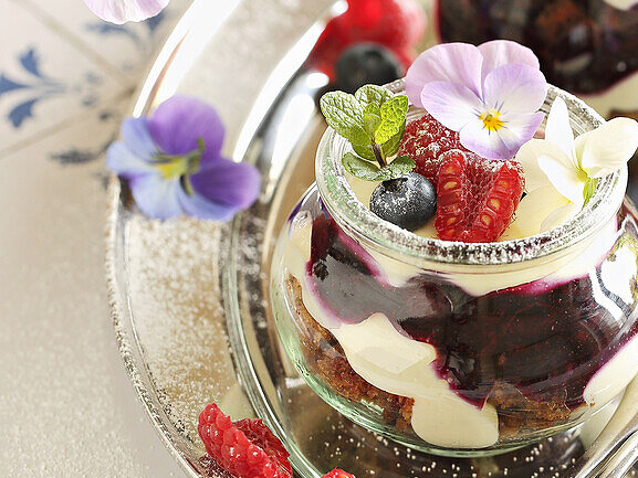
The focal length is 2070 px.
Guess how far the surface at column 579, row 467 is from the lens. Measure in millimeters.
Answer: 437
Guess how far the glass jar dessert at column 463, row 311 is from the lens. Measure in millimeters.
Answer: 409
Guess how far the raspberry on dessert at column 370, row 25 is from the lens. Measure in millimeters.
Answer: 530
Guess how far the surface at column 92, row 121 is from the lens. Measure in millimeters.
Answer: 531
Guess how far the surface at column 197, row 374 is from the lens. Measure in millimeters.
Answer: 455
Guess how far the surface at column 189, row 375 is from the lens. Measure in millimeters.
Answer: 455
